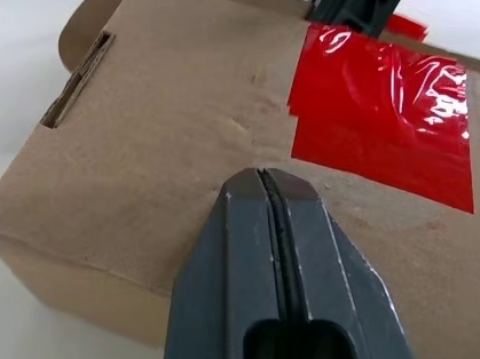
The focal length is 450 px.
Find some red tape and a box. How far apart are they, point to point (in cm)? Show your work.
Red tape: at (380, 108), depth ≈ 12.0 cm
Box: at (171, 104), depth ≈ 11.4 cm
Offset in the image plane ≈ 5.5 cm
Depth offset = 12.0 - 11.4 = 0.6 cm
Straight-line distance = √(offset in the image plane² + depth offset²) = √(5.5² + 0.6²) = 5.5 cm
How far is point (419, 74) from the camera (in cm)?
12.8
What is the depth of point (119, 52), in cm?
12.2
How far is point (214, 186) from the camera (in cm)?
10.2
